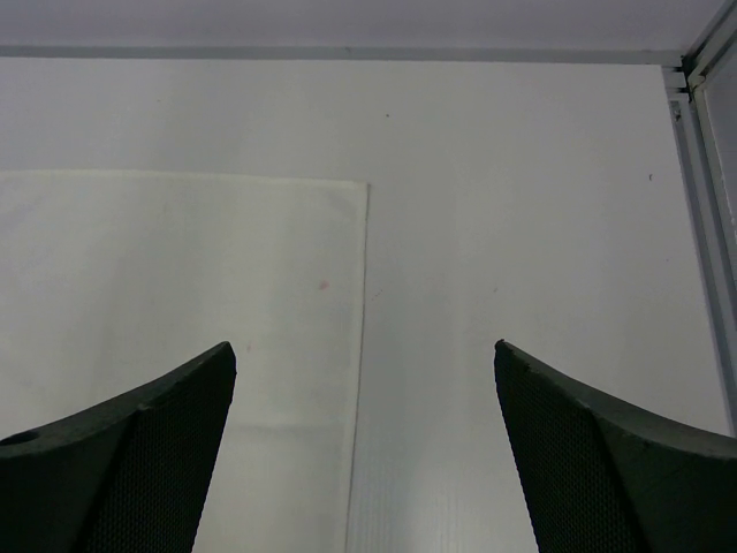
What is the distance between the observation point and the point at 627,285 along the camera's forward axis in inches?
15.78

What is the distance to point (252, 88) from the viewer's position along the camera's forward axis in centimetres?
50.3

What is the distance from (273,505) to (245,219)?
259 mm

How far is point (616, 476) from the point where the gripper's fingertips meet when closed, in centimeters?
8.8

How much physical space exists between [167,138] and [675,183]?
1.713ft

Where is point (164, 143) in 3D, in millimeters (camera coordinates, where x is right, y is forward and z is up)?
(-219, 485, 145)

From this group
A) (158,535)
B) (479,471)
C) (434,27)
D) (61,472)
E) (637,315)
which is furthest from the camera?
(434,27)

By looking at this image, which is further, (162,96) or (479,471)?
(162,96)

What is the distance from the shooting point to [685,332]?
0.384 m

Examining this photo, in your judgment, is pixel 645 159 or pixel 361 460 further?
pixel 645 159

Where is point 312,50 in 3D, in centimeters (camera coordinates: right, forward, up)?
(-6.2, 51.9, 26.4)

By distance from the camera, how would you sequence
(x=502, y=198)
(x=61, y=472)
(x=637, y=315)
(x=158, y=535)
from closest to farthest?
1. (x=61, y=472)
2. (x=158, y=535)
3. (x=637, y=315)
4. (x=502, y=198)

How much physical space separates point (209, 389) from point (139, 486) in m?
0.037

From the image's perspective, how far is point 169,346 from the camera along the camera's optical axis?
40.6cm

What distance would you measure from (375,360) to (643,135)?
353 mm

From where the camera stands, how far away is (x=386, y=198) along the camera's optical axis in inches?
17.49

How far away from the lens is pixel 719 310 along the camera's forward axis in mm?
391

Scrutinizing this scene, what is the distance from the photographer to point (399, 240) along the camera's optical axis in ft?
1.405

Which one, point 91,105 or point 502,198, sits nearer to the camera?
point 502,198

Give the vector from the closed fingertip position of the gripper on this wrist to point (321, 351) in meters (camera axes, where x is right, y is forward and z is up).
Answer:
(-0.037, 0.247, -0.044)

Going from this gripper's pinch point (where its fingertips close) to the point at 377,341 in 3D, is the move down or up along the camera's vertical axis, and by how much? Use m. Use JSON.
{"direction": "down", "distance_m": 0.035}

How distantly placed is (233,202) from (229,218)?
0.018 metres

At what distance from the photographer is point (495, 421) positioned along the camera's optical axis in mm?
368

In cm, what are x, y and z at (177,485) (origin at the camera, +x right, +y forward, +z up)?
(-4.3, 10.2, -4.7)

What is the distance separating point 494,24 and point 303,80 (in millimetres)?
218

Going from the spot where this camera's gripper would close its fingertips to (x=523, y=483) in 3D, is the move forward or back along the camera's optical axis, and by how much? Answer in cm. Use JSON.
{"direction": "back", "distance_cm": 3.1}

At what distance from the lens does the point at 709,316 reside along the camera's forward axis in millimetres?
388
